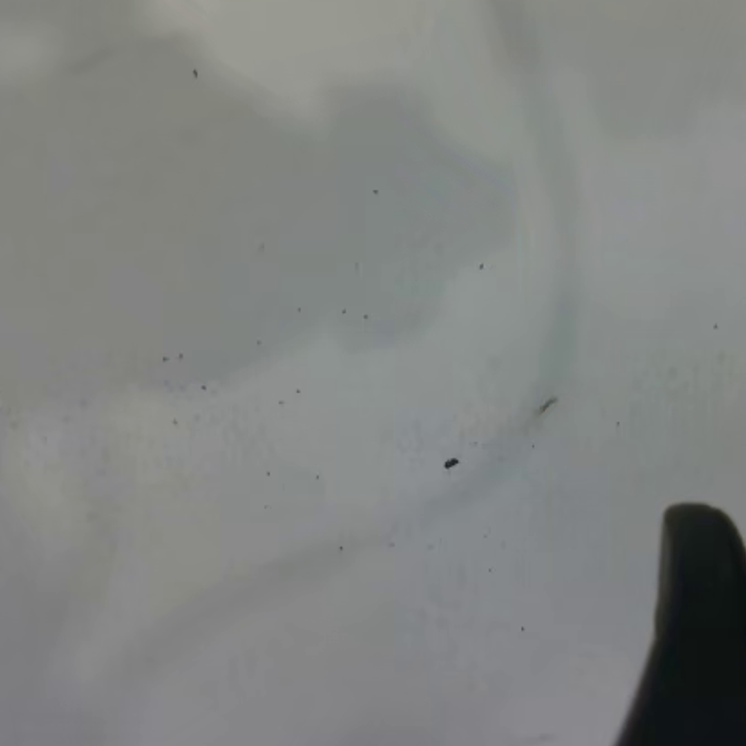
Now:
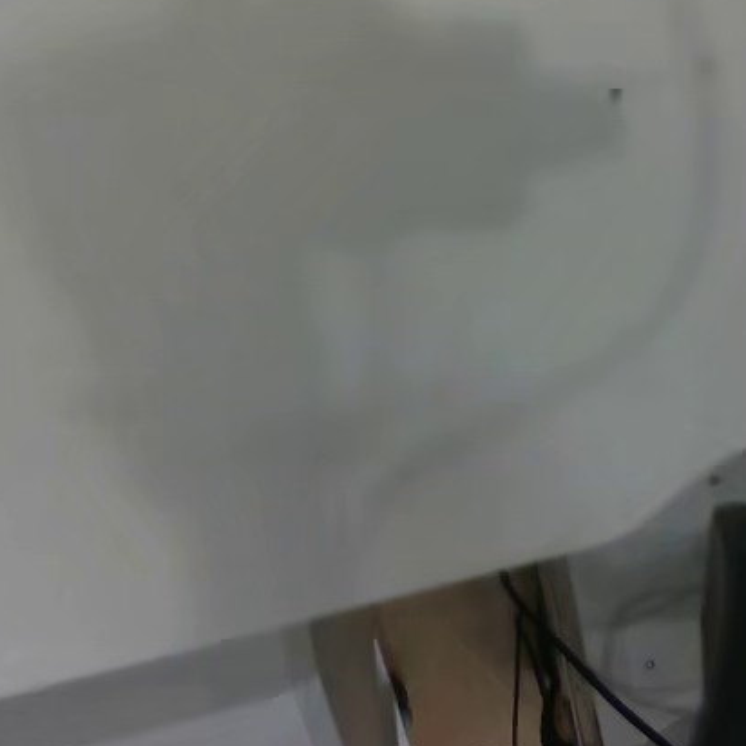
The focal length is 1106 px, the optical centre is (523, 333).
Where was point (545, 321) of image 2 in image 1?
[413, 704]
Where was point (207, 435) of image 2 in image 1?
out of view
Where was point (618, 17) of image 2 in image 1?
[435, 377]
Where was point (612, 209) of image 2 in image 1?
[467, 569]
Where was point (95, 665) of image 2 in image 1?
out of view
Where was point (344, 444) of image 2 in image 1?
out of view
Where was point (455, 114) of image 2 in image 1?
[262, 527]
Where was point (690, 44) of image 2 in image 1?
[522, 383]
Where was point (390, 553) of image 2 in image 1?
out of view
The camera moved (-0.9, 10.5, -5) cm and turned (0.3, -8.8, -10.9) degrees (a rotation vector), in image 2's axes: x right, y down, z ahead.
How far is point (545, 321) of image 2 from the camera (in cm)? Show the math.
Same point in image 1: (413, 704)
Lens distortion: small
Without the rotation = (413, 704) rotated by (-0.3, 8.8, 10.9) degrees = (514, 696)
Parallax in y = 696 − 321 = 375 px
Pixels from centre = 696 − 333 = 363 px
Depth = (focal length × move down − pixels from centre × move ahead) / parallax = (1106 × 10.5 − 363 × (-5)) / 375 = (11613 − (-1815)) / 375 = 13428 / 375 = 35.8 cm
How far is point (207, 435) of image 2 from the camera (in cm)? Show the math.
Same point in image 1: out of view, so can't triangulate
Depth ≈ 35.3 cm
